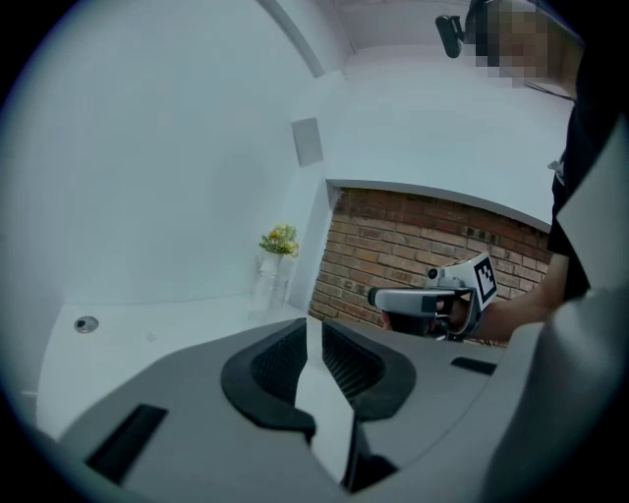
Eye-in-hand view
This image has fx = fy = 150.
[request] closer one? the surface at column 183, row 319 / the surface at column 251, row 272
[reply] surface at column 183, row 319
[request] What distance is the surface at column 331, row 335 from the camera at? Measure in cm.
[reply] 9.1
[request] Check whether the surface at column 201, row 262 lies at a greater depth than the surface at column 191, row 338. Return a boolean.
[reply] true
[request] What depth would a depth sensor at the camera report for the surface at column 211, row 283? Measure in cm.
[reply] 49.2
[request] What distance separates the surface at column 265, row 134 from the camera? Measure in cm.
[reply] 52.1
[request] What's the 3D distance the surface at column 331, row 335 to the surface at column 211, row 283? Measure in cm.
[reply] 57.1
